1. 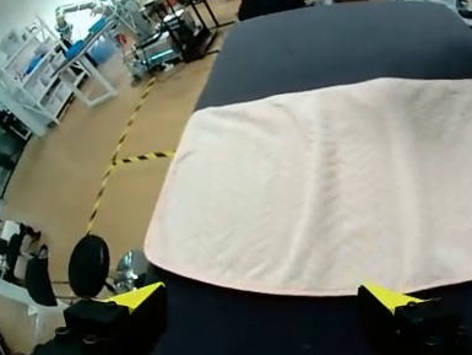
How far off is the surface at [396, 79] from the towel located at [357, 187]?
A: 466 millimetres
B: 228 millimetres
B
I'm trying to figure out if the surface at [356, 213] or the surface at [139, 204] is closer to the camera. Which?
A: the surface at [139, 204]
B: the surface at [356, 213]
B
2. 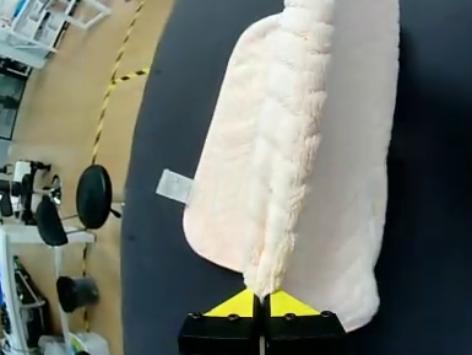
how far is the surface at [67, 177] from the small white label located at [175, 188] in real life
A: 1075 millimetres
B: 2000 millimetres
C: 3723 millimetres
B
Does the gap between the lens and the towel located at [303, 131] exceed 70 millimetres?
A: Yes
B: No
A
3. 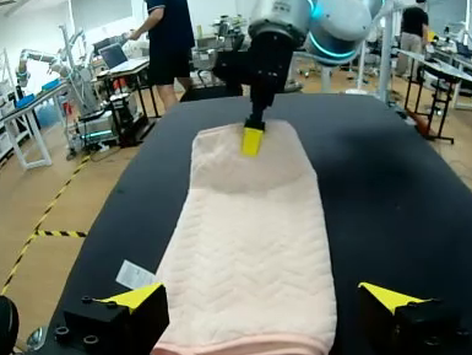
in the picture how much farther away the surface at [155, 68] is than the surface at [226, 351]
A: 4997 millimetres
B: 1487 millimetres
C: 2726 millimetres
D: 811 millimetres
B
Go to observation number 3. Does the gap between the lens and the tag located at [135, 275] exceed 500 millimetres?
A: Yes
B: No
B
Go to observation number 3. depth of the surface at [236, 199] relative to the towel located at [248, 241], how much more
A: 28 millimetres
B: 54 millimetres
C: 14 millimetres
B
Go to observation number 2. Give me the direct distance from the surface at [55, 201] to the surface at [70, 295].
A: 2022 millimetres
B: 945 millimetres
B
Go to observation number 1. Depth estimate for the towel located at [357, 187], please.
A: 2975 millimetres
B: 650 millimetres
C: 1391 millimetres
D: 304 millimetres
D
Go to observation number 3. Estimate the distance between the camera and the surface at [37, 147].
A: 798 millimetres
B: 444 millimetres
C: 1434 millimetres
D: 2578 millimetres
D
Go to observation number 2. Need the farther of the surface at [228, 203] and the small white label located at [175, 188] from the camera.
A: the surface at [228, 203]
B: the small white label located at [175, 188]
B
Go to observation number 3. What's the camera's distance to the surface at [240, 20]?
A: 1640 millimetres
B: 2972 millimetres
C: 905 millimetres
B
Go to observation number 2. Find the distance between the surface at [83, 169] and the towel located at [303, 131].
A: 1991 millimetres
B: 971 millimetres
A
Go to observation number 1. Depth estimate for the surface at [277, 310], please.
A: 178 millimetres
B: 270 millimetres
B
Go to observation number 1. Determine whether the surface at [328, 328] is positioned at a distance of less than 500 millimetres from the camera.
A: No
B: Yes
B
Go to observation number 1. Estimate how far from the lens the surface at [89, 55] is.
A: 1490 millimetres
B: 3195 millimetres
B
